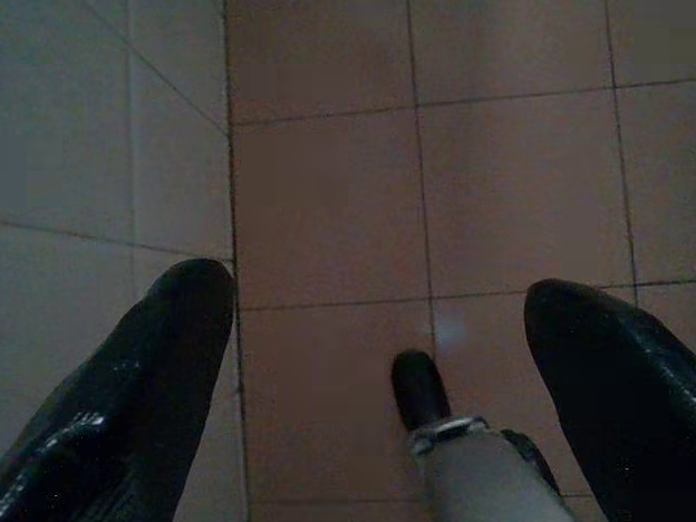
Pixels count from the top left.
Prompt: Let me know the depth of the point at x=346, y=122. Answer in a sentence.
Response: The camera is separated from the point at x=346, y=122 by 698 millimetres.

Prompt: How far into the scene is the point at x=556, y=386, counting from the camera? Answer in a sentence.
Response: The distance from the camera to the point at x=556, y=386 is 90 millimetres.

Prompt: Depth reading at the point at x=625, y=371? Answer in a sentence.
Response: Along the camera's viewing axis, the point at x=625, y=371 is 68 millimetres out.

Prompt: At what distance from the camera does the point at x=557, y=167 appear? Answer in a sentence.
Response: From the viewpoint of this photo, the point at x=557, y=167 is 663 millimetres away.

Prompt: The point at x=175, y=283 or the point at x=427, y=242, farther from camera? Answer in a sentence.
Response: Between the point at x=175, y=283 and the point at x=427, y=242, the object deeper in the scene is the point at x=427, y=242.

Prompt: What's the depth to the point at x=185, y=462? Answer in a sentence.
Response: In this image, the depth of the point at x=185, y=462 is roughly 77 millimetres.

